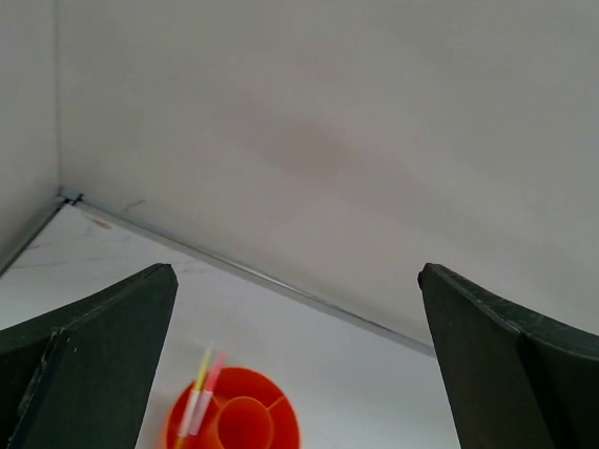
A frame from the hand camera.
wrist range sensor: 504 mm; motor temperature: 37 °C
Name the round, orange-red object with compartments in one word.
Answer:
Container
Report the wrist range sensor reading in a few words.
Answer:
It reads 504 mm.
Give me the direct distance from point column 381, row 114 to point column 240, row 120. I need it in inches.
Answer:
~6.9 inches.
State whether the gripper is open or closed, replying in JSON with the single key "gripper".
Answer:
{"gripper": "open"}
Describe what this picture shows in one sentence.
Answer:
Two dark gripper fingers are spread apart above a pale surface with plain light walls, with a round orange-red container holding a couple of thin, colourful sticks at the bottom of the view.
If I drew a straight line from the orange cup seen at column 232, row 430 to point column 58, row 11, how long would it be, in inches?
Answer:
~19.7 inches.
